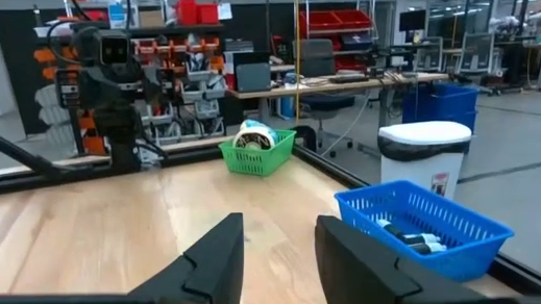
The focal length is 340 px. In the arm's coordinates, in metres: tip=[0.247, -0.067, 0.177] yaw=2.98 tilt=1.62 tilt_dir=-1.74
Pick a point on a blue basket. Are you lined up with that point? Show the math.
Blue basket: at (418, 211)
Going straight down, the gripper lands: below the picture
Gap right in the picture ~ 0.198 m
Gap up in the picture ~ 0.289 m
Picture right, in the arm's axes = (cos(yaw), sin(yaw)) = (cos(2.98), sin(2.98)) = (-0.987, 0.161)
Picture up, in the arm's axes = (-sin(yaw), cos(yaw)) = (-0.161, -0.987)
Move = gap right * picture right + gap up * picture up = 0.198 * (-0.987, 0.161) + 0.289 * (-0.161, -0.987) = (-0.242, -0.253) m
New position = tip + move = (0.247, -0.067) + (-0.242, -0.253) = (0.005, -0.320) m
Length of the move = sqrt((-0.242)**2 + (-0.253)**2) = 0.350 m
Lined up (within 0.02 m)? 0.350 >= 0.02, so no
